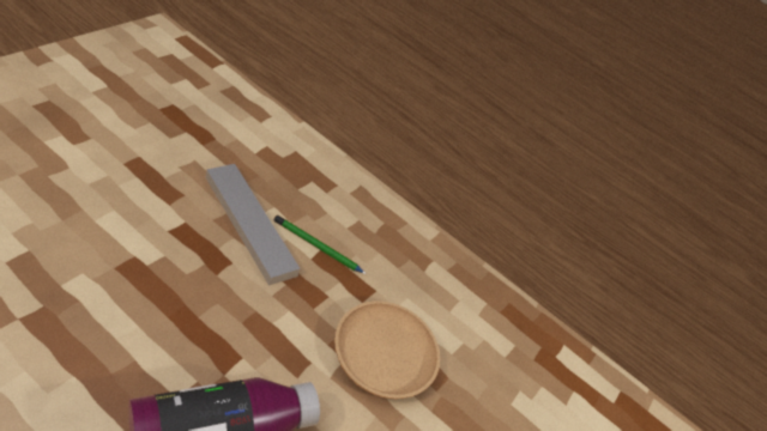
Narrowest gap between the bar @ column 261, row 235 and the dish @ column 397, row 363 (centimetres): 5.8
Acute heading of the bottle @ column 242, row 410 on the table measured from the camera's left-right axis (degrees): 20
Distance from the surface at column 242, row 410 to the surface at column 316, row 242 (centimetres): 20.1
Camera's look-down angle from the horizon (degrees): 43
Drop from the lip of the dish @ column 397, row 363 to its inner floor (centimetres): 1.1
